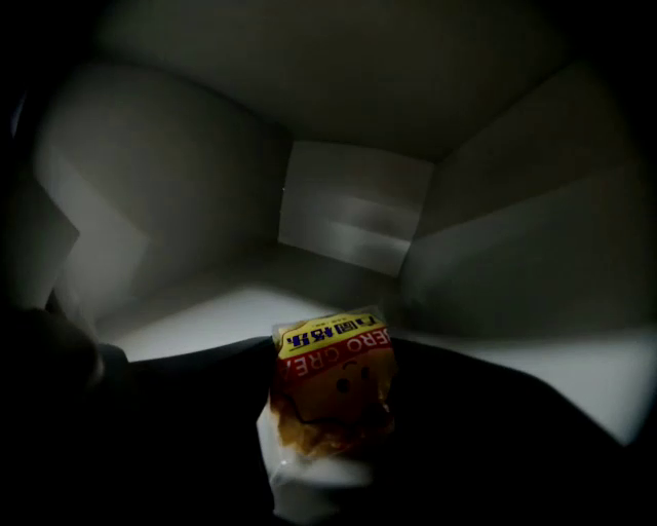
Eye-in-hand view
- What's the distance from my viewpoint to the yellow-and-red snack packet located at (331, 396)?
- 0.078 meters.
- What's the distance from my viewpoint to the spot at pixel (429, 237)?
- 0.198 meters.
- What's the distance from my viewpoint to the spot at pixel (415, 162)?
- 0.229 meters.
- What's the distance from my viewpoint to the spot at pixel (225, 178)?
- 0.172 meters.
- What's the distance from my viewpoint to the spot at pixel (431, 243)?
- 0.186 meters.
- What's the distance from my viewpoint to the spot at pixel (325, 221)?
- 0.314 meters.
